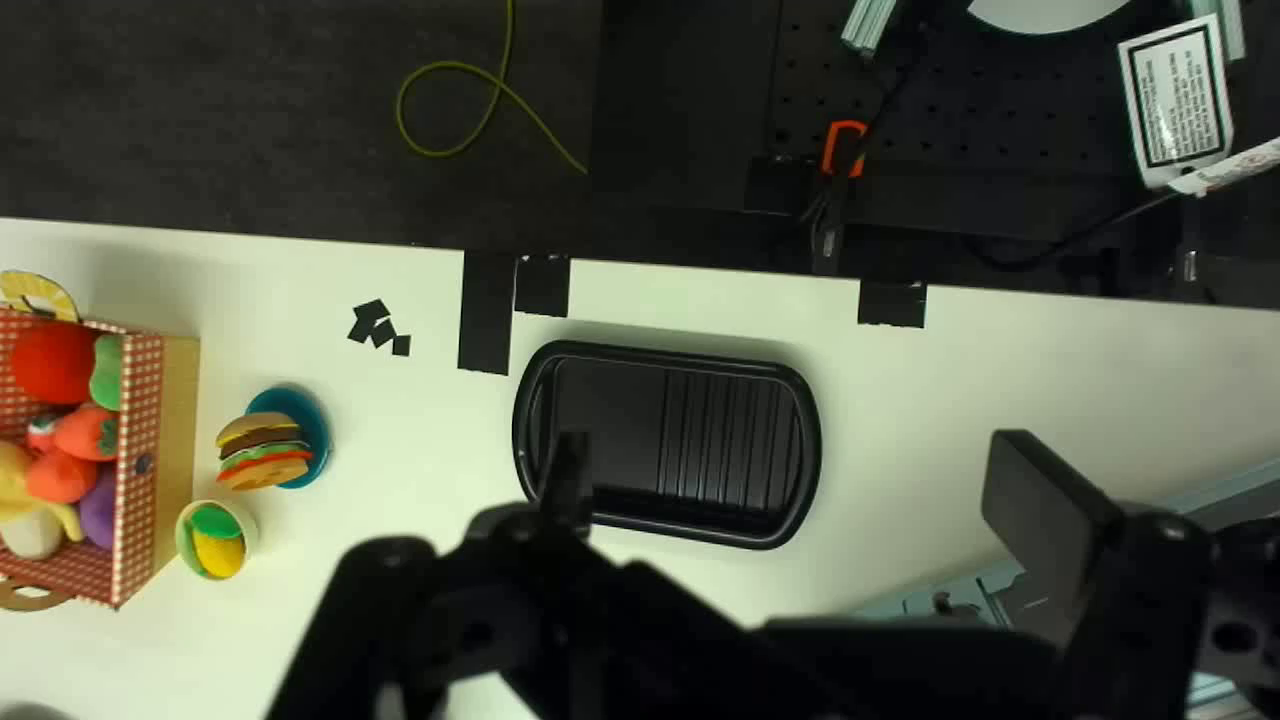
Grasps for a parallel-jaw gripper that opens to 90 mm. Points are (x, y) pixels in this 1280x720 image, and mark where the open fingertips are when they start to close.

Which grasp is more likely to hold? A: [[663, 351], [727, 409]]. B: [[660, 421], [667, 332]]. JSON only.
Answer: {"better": "B", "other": "too_narrow"}

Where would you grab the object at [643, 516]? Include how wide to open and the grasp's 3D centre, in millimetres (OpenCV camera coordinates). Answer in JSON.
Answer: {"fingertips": [[665, 418], [672, 337]], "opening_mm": 70, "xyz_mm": [23, 14, 627]}

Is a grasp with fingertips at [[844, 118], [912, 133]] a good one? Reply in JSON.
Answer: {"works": true}

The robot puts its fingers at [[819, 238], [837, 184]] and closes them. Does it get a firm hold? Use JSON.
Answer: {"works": false, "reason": "too_narrow"}

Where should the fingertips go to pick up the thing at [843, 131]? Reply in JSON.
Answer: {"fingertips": [[807, 168], [876, 194]]}

